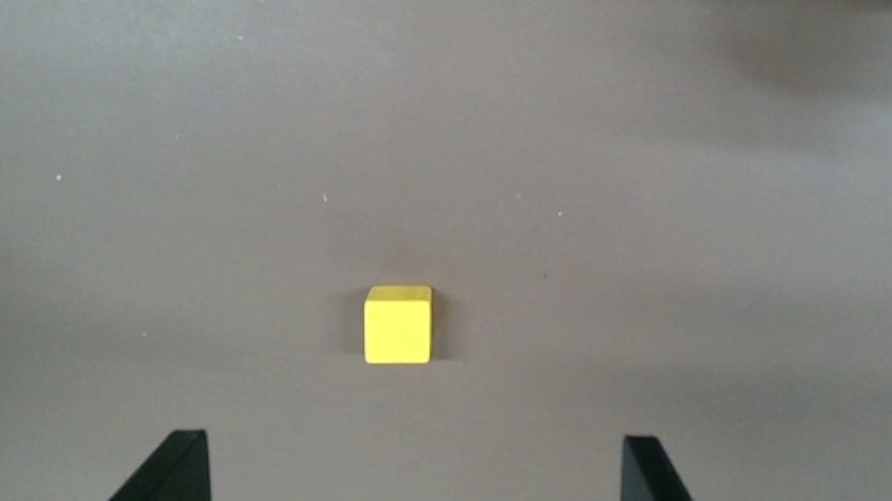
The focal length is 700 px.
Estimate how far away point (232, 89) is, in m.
0.559
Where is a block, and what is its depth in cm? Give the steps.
Location: (397, 325)
Edges: (363, 324), (434, 324)
Size in the image = 434 - 363 = 71 px
Real size ≈ 5.3 cm
Depth = focal length * real size / size in the image = 700 * 5.3 / 71 = 52.3 cm
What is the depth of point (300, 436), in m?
0.596
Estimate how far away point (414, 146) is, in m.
0.563
